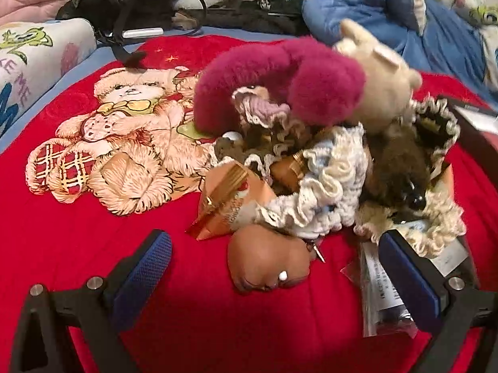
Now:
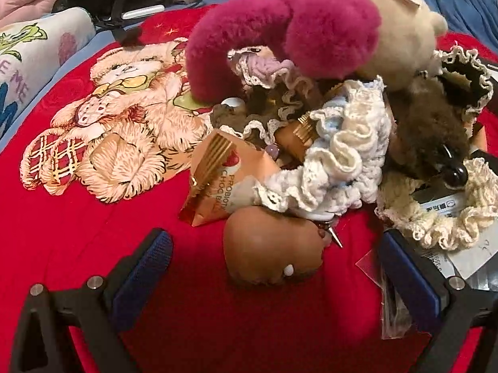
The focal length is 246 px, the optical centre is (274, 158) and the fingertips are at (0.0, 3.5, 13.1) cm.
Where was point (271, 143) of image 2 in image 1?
[266, 175]
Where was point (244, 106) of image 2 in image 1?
[242, 140]
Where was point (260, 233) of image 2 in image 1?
[261, 244]
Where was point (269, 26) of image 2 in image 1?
[271, 72]
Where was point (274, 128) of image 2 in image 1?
[269, 162]
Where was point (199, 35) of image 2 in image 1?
[212, 74]
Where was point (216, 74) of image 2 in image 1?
[221, 110]
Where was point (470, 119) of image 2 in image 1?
[437, 158]
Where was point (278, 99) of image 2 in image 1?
[273, 137]
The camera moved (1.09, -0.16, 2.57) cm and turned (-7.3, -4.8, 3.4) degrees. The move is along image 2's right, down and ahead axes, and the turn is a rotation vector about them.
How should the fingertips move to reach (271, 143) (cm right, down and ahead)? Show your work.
In image 1: (266, 175)
Lens distortion: small
Corrected for the turn = (266, 175) rotated by (7.3, 4.8, -3.4) degrees = (287, 143)
Shift in x = 287 - 271 = 16 px
Pixels from centre = 287 - 274 = 13 px
Depth = (focal length * move right - pixels from centre * move ahead) / shift = (246 * 1.09 - 13 * 2.57) / 16 = (268.14 - 33.41) / 16 = 234.73 / 16 = 14.7 cm
Right of the camera = (x - centre x) * depth / focal length = (271 - 274) * 14.7 / 246 = -0.2 cm
Down from the camera = (y - centre y) * depth / focal length = (143 - 158) * 14.7 / 246 = -0.9 cm
Offset = (right, down, depth) - fingertips = (-0.2, -0.9, 14.7) - (0.0, 3.5, 13.1) = (-0.2, -4.4, 1.6) cm
Would closing now pinch that exact spot? no
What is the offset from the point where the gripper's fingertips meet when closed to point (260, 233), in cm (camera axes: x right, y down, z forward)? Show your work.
In image 1: (261, 244)
Lens distortion: small
Corrected for the turn = (261, 244) rotated by (7.3, 4.8, -3.4) degrees = (286, 210)
Shift in x = 286 - 260 = 26 px
Pixels from centre = 286 - 274 = 12 px
Depth = (focal length * move right - pixels from centre * move ahead) / shift = (246 * 1.09 - 12 * 2.57) / 26 = (268.14 - 30.84) / 26 = 237.3 / 26 = 9.1 cm
Right of the camera = (x - centre x) * depth / focal length = (260 - 274) * 9.1 / 246 = -0.5 cm
Down from the camera = (y - centre y) * depth / focal length = (233 - 158) * 9.1 / 246 = 2.8 cm
Offset = (right, down, depth) - fingertips = (-0.5, 2.8, 9.1) - (0.0, 3.5, 13.1) = (-0.5, -0.7, -4.0) cm
Would closing now pinch that exact spot? maybe
